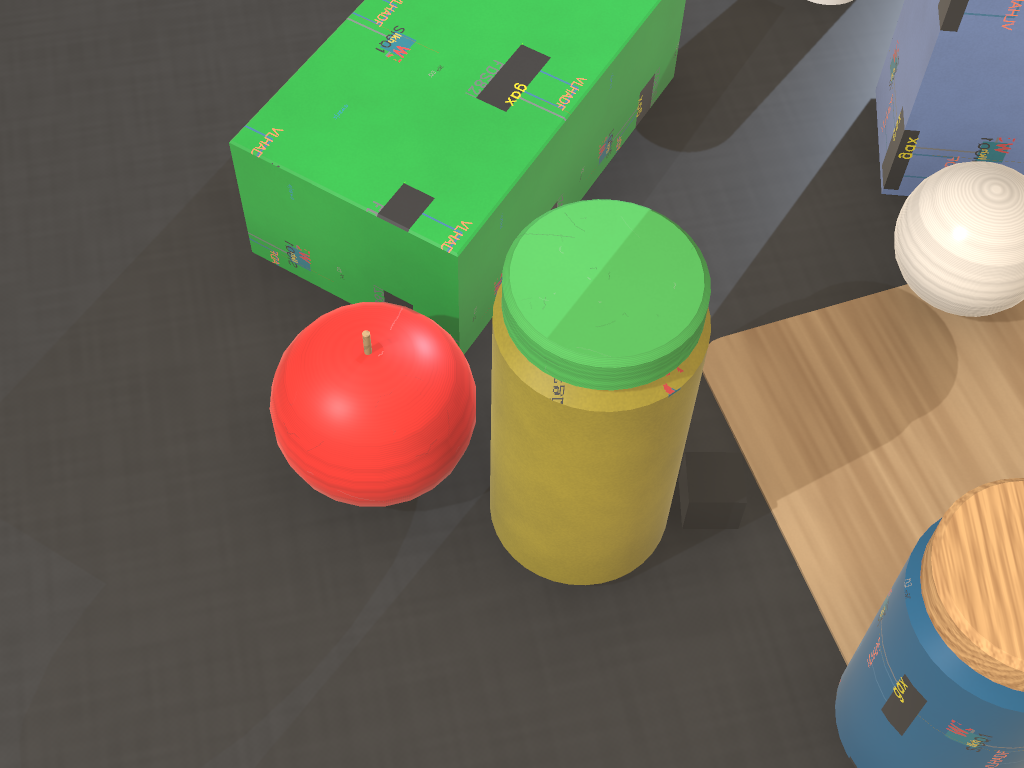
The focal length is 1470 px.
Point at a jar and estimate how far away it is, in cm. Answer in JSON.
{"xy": [593, 386], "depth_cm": 38.9}
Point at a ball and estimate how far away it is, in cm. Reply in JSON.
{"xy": [964, 239], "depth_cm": 51.4}
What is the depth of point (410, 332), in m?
0.48
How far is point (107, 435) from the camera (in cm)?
52.3
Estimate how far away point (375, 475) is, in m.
0.47
